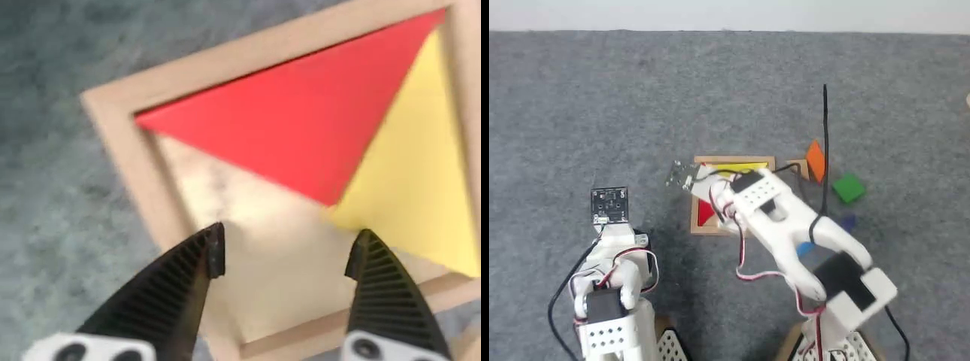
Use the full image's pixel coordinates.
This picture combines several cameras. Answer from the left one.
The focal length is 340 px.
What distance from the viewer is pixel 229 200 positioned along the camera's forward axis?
12.1cm

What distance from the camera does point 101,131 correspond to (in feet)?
0.340

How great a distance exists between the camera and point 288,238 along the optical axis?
12.8 cm

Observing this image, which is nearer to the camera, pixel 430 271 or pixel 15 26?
pixel 15 26

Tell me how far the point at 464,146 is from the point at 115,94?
0.117 metres

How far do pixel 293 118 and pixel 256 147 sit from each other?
15mm

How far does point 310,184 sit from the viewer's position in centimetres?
11.8

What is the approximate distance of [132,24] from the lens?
10.3cm

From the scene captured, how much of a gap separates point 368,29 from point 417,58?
0.021 metres

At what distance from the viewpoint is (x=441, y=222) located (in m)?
0.128

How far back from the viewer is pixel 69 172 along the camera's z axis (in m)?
0.114

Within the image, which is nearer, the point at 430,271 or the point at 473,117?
the point at 473,117

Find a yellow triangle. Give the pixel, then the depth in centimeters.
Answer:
[420, 188], 12.3 centimeters

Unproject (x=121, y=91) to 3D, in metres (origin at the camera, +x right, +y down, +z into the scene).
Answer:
(-0.034, -0.025, 0.101)

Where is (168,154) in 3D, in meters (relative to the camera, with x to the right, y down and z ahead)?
(-0.023, -0.008, 0.114)

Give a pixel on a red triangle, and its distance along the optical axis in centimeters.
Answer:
(300, 128), 11.1 centimeters

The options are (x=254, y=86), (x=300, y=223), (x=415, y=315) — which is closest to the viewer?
(x=415, y=315)

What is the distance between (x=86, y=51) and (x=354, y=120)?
87 mm

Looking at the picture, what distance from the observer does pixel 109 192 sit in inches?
4.64
